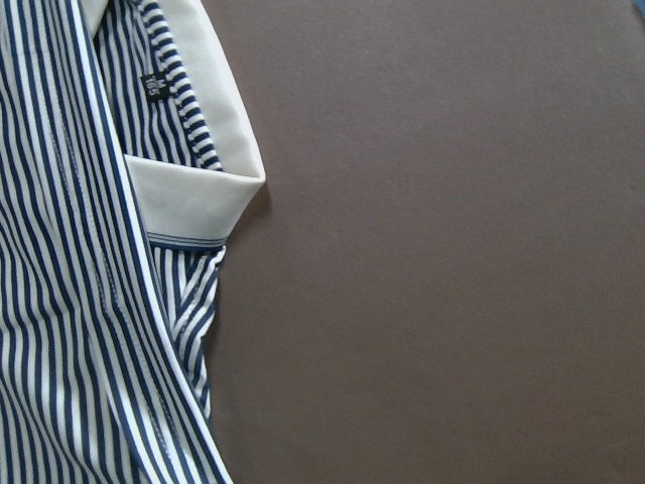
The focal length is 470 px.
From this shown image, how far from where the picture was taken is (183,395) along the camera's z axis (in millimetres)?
207

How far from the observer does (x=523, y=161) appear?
0.703ft

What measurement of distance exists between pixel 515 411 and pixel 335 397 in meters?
0.078

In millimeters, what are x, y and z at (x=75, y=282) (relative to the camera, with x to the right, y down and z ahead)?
(-120, 20, 224)

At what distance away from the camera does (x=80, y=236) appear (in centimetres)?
22.5

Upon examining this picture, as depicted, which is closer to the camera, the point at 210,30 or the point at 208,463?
the point at 208,463

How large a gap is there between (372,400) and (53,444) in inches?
5.79

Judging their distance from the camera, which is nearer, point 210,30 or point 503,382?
point 503,382

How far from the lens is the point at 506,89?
22.0 cm

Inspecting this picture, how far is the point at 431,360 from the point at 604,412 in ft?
0.240

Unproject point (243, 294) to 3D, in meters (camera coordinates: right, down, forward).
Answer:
(-0.038, 0.026, 0.222)

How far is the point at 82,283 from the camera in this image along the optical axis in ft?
0.730

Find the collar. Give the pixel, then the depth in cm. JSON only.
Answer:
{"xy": [192, 193], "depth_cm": 22.0}

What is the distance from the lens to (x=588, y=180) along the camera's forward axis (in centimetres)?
20.9

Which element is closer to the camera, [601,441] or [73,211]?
[601,441]

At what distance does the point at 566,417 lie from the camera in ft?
0.644

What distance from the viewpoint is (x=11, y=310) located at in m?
0.229

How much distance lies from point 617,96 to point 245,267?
7.49 inches
